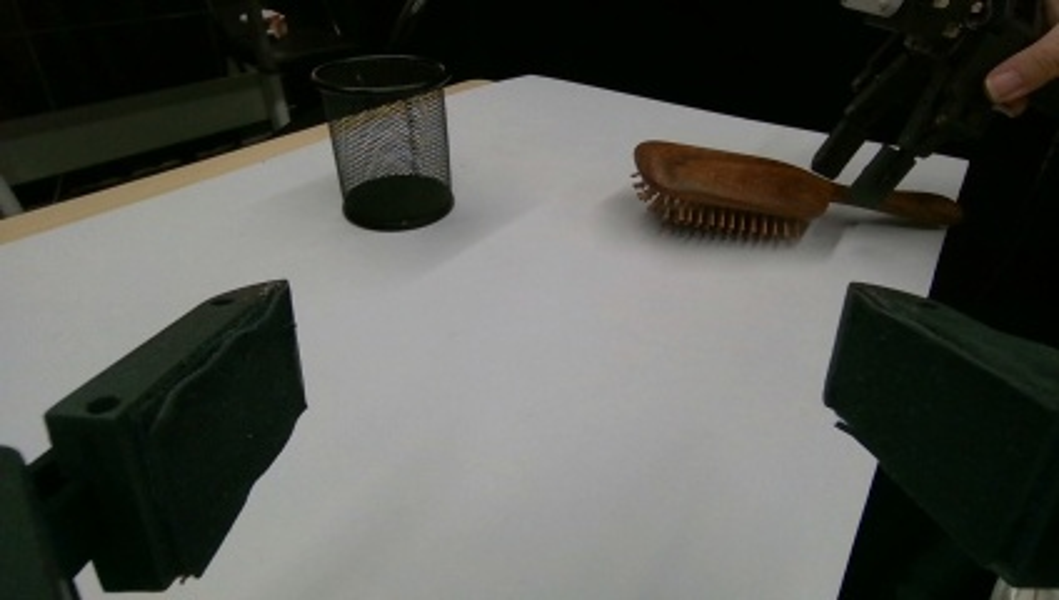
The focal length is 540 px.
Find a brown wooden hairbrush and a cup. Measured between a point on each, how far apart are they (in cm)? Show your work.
Brown wooden hairbrush: at (723, 193), depth ≈ 35.3 cm
Cup: at (405, 101), depth ≈ 33.5 cm
Gap in the image plane ≈ 21.0 cm
Depth gap = 35.3 − 33.5 = 1.8 cm
Distance = √(gap in the image plane² + depth gap²) = √(21.0² + 1.8²) = 21.1 cm
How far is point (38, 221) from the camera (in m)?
0.408
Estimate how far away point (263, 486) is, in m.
0.217
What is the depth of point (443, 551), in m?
0.197
